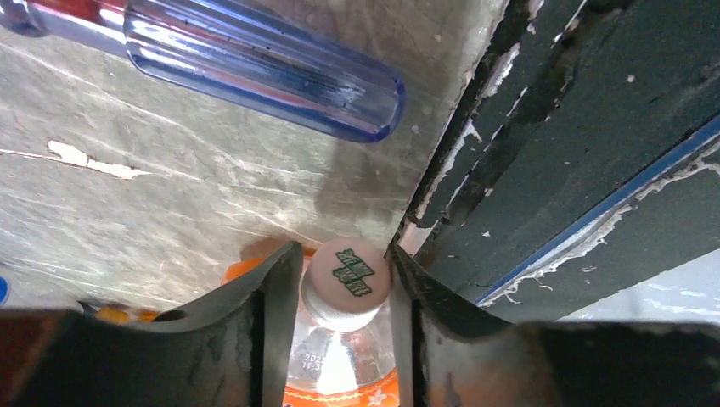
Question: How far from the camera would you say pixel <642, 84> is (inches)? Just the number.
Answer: 3.4

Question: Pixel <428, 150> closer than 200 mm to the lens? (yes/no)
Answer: yes

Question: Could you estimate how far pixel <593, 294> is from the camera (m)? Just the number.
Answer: 0.189

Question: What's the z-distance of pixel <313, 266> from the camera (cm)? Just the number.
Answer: 13.0

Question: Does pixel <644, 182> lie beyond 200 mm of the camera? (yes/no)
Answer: no

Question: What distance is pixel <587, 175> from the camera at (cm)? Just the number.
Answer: 11.6

